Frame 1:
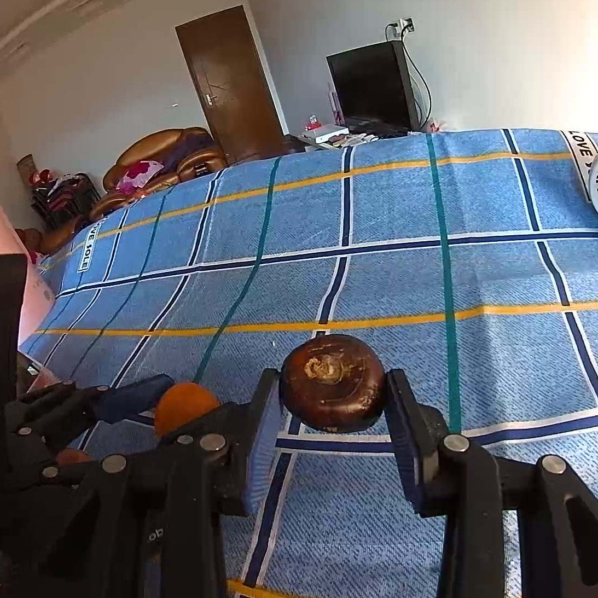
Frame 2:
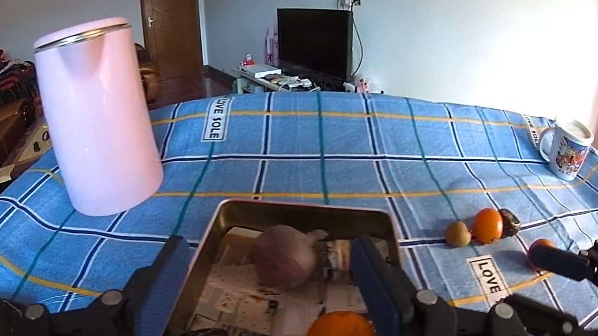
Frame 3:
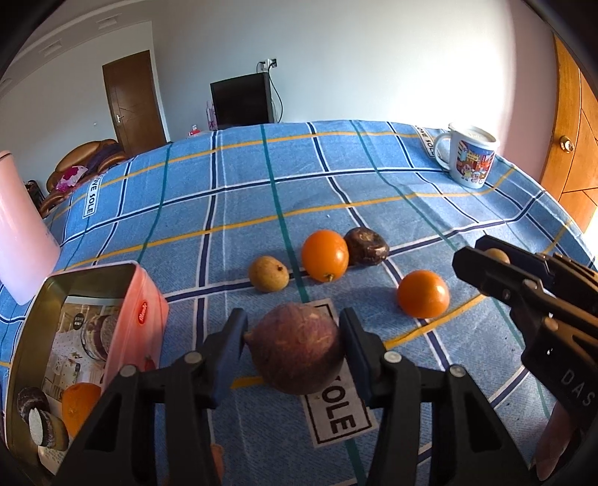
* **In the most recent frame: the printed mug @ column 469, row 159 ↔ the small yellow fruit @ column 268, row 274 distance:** 36.1 centimeters.
